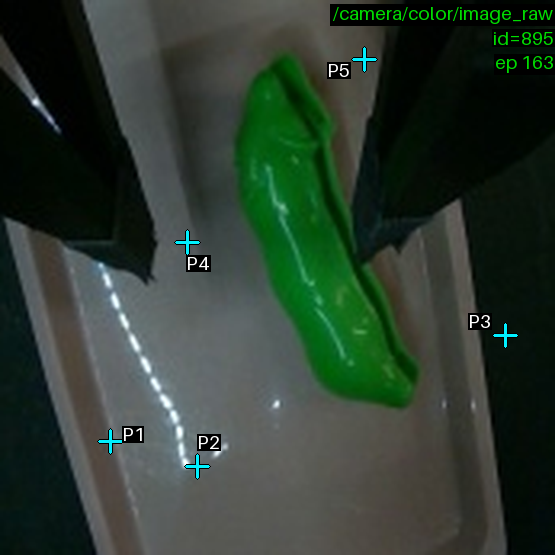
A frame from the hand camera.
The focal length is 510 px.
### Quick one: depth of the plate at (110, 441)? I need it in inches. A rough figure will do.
7 inches

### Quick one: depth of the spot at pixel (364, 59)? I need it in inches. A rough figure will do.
7 inches

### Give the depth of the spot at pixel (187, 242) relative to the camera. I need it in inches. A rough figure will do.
7 inches

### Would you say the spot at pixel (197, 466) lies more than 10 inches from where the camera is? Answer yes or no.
No

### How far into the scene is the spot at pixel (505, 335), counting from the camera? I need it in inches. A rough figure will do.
7 inches

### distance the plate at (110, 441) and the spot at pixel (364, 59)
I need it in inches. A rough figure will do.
5 inches

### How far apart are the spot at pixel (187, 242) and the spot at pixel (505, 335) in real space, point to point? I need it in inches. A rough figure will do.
5 inches

